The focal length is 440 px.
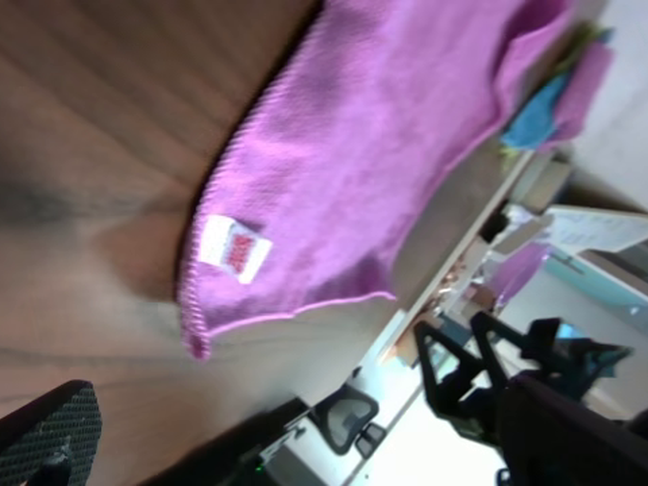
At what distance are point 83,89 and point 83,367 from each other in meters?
0.109

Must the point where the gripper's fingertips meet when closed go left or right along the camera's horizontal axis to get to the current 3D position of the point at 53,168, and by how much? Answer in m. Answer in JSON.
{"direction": "left", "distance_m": 0.056}

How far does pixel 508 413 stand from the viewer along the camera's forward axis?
0.314 feet

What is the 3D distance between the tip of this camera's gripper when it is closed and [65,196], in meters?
0.075

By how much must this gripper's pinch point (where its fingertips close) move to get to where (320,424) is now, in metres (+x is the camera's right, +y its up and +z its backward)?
(-0.024, -1.351, -3.246)

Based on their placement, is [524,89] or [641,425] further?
[524,89]

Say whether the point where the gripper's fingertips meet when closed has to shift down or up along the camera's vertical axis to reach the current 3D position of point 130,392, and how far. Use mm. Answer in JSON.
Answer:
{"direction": "down", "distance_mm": 37}

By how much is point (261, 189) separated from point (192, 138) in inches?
1.70

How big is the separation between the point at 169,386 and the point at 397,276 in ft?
1.484

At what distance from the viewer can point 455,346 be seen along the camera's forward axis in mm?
423

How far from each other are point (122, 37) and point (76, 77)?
0.014m

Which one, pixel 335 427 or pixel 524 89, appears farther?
pixel 335 427

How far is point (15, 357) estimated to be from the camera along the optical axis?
0.126 meters

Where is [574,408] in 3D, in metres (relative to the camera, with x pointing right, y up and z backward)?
(0.043, -0.029, -0.079)

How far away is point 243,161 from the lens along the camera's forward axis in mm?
151

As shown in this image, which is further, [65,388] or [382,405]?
[382,405]

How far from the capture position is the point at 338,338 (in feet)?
1.821

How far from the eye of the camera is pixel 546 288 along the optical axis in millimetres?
2894

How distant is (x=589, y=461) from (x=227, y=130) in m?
0.125

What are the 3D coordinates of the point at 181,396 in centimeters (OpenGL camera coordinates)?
(-8.5, -9.1, -25.5)

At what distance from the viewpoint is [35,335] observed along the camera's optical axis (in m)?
0.128

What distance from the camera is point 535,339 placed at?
0.334 meters

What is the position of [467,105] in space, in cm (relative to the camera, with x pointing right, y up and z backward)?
(11.3, 10.9, -35.7)

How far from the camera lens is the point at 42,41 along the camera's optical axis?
0.266 feet

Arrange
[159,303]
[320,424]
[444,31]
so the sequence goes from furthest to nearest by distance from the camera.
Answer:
1. [320,424]
2. [444,31]
3. [159,303]

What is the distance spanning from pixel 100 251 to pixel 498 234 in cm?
134.3

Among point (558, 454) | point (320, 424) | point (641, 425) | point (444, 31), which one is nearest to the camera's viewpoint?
point (558, 454)
